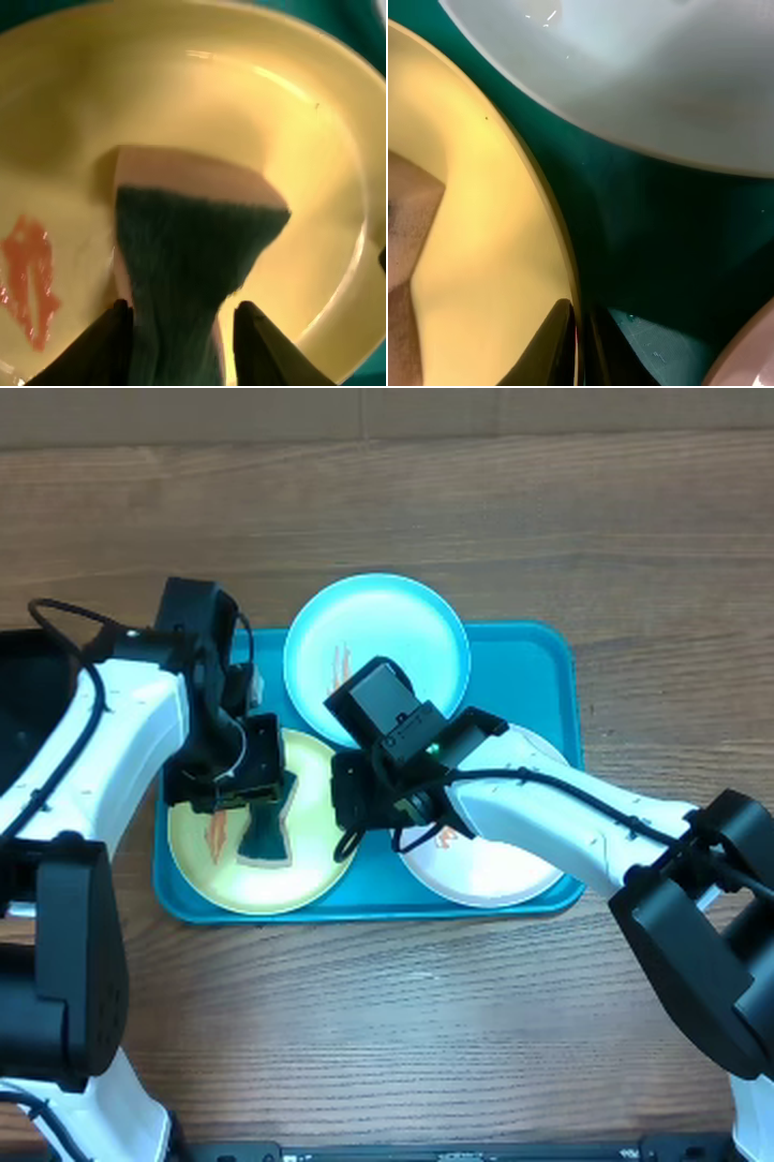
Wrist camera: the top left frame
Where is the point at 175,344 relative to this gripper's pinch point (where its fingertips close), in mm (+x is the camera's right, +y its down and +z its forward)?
(-2, 9, 4)

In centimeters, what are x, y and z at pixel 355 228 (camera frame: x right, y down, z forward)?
(6.5, 1.4, 14.0)

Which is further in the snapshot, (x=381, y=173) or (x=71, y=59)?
(x=381, y=173)

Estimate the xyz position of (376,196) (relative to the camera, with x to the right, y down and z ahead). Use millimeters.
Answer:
(68, 1, 130)

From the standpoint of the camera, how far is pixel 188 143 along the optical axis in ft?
0.36

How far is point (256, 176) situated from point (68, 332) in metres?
0.10

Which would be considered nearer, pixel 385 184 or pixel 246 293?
pixel 385 184

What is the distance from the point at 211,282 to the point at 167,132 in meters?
0.05

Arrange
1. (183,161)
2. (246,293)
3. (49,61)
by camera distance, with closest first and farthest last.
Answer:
(49,61) → (183,161) → (246,293)

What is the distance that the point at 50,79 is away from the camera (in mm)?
94

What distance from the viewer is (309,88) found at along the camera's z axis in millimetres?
108

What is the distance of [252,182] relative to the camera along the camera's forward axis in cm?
11.8

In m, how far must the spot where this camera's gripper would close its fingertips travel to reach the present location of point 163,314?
0.005

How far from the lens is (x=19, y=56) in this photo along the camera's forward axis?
3.38 inches

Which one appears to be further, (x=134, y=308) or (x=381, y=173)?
(x=381, y=173)

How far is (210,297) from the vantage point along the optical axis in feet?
0.32

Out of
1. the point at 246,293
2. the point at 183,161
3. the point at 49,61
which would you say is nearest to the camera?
the point at 49,61

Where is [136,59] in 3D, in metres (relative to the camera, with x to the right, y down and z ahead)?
(-0.016, -0.037, 0.096)

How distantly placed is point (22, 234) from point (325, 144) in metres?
0.11

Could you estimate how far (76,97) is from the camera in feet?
0.32

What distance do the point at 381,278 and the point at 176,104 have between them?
11.0 centimetres

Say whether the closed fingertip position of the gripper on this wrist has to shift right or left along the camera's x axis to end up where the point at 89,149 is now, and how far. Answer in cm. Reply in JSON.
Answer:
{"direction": "left", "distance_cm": 2.8}

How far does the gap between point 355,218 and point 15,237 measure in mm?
125

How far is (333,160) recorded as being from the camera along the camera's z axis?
12.3 cm

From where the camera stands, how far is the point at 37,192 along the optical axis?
10.9cm

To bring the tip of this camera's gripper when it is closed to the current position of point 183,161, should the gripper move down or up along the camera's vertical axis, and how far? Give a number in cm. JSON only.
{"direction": "up", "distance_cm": 4.4}
